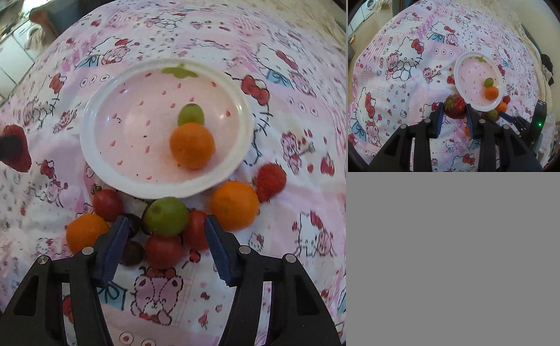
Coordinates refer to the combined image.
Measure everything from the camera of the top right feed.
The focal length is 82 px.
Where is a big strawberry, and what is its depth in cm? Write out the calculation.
Pixel: (454, 108)
Endpoints: (443, 106), (465, 106)
Span in pixels = 465 - 443 = 22 px
True span: about 3.0 cm
Depth = focal length * true span / span in pixels = 82 * 3.0 / 22 = 11.2 cm
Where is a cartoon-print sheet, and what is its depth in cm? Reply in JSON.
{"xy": [401, 82], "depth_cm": 15.4}
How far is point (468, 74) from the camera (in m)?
0.25
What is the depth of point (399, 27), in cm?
16.6
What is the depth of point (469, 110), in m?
0.10
